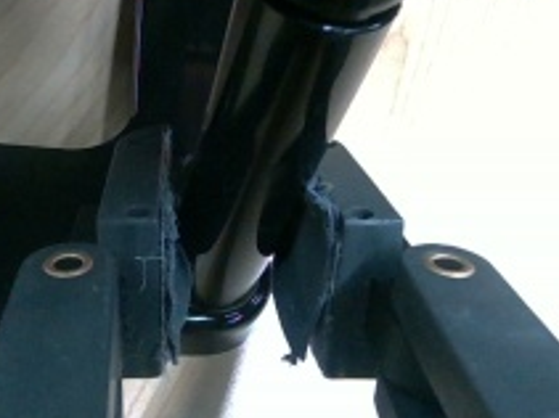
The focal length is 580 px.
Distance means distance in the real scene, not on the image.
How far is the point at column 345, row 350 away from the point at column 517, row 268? Taking depth into account, the point at column 345, row 350 and the point at column 517, row 268 are 0.077 m apart.
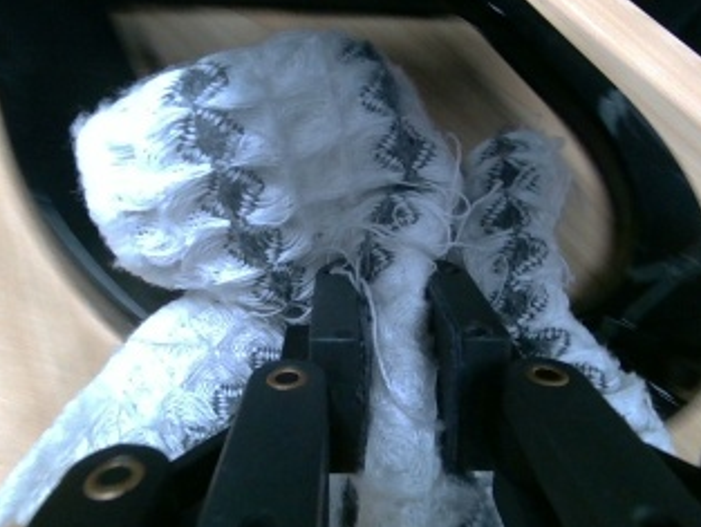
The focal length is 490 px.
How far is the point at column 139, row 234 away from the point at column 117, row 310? Taking depth into account, the point at column 139, row 234 and the point at column 117, row 310 are 0.016 m apart.
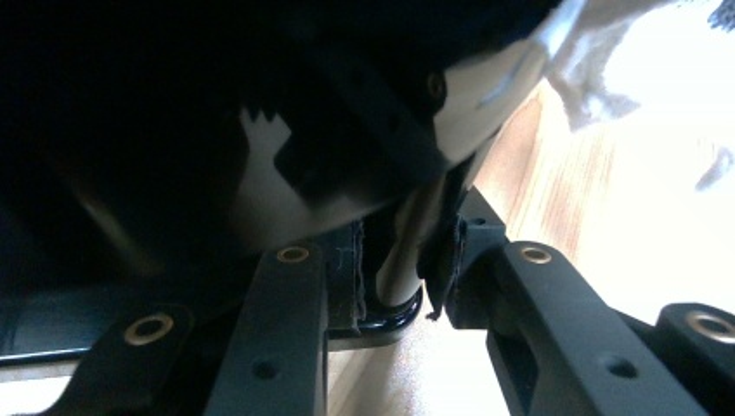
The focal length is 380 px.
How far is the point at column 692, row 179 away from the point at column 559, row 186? Taking depth into account, the point at column 692, row 179 and the point at column 559, row 186 are 0.066 m apart.
